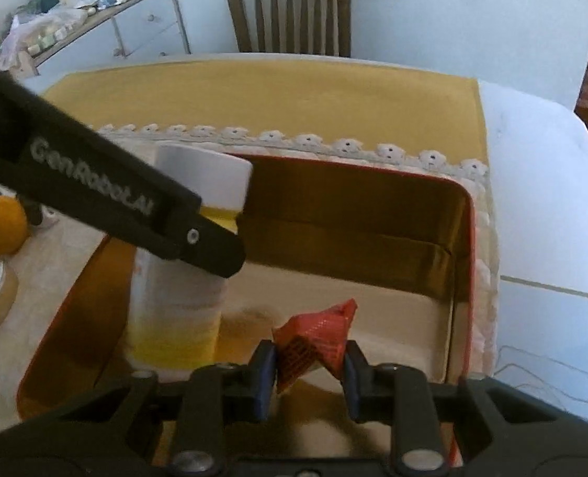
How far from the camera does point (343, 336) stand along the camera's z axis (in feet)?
0.429

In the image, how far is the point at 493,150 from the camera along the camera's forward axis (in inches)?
11.82

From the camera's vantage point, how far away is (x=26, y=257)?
282mm

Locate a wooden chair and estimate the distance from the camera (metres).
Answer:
(290,11), 0.985 metres

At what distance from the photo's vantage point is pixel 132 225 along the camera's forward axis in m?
0.083

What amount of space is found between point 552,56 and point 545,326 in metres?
1.042

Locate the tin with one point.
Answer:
[464, 267]

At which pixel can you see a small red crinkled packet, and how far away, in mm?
(318, 327), 132 mm

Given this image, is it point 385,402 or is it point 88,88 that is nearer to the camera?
point 385,402

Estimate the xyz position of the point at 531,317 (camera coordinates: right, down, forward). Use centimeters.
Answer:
(14.2, 4.6, 19.8)

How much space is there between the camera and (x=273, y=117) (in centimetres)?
35.8

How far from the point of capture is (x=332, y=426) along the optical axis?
0.174 m

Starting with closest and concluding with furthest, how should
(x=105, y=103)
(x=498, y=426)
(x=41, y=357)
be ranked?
(x=498, y=426)
(x=41, y=357)
(x=105, y=103)

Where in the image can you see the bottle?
(183, 299)

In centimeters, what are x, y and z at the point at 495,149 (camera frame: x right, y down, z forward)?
(17.4, -8.0, 30.1)

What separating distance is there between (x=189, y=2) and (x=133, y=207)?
50.94 inches

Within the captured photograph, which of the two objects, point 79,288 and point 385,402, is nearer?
point 385,402

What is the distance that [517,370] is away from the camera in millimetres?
179

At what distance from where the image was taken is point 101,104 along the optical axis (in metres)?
0.454

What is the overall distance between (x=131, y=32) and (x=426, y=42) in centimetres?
84.0

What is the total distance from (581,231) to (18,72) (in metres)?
1.017
